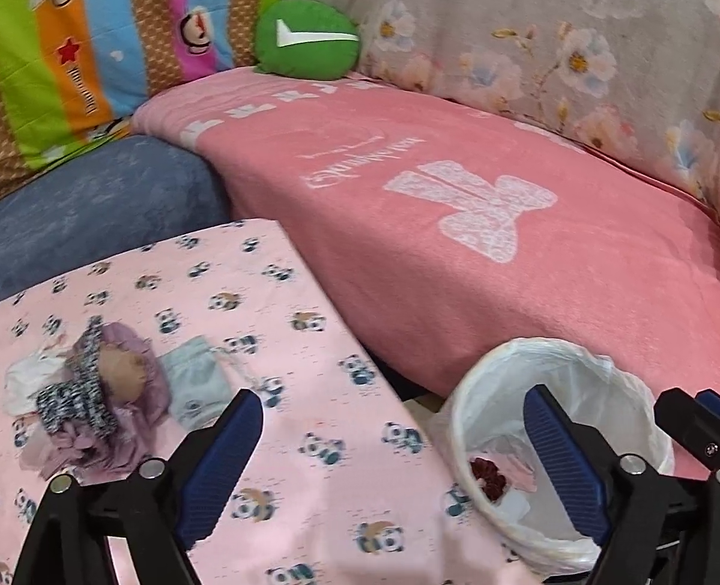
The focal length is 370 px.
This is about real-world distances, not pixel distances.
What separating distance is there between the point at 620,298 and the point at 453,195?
0.908ft

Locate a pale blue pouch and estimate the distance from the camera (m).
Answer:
(197, 377), 0.308 m

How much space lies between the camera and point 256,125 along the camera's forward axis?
67.2cm

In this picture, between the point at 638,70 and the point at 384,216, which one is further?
the point at 638,70

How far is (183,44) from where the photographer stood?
0.760 metres

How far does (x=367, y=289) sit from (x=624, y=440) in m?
0.390

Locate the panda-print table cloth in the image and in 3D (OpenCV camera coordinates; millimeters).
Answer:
(326, 497), at (-29, 158, 253)

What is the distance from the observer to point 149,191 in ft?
1.995

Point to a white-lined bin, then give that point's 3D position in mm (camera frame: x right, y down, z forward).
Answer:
(511,406), at (189, 146, 423)

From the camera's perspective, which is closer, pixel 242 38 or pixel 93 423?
pixel 93 423

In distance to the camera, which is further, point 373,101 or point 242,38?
point 242,38

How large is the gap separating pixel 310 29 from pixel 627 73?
0.912 m

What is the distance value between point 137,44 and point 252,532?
1022 millimetres

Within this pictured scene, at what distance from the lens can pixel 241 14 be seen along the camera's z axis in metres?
0.849

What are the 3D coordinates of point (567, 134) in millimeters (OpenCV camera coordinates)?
(532, -417, 791)

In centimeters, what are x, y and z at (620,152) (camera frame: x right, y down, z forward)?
(64.3, -35.4, 70.8)

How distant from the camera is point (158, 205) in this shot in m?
0.620

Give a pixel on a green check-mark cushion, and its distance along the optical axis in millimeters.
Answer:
[308,38], 942 millimeters

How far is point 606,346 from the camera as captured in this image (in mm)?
335

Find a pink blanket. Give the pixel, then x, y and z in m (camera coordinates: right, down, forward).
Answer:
[506,233], at (0.192, -0.079, 0.457)

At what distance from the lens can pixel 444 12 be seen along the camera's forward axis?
2.520ft

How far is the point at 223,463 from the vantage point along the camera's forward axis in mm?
88

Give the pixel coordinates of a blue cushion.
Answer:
(74, 221)
